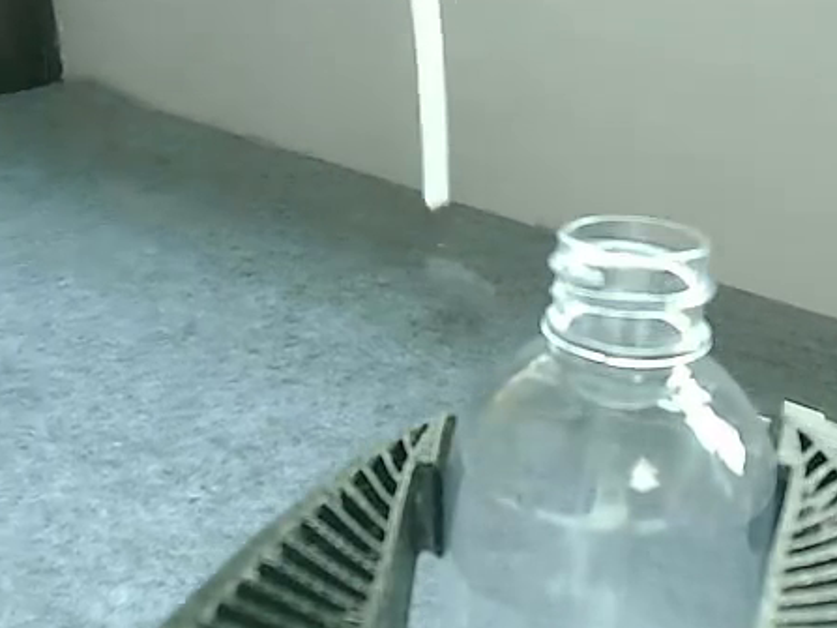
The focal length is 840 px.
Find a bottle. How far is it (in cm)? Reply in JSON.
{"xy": [613, 471], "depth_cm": 10.2}
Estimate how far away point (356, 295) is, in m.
0.436
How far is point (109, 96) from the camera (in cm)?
68.3
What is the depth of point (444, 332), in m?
0.412
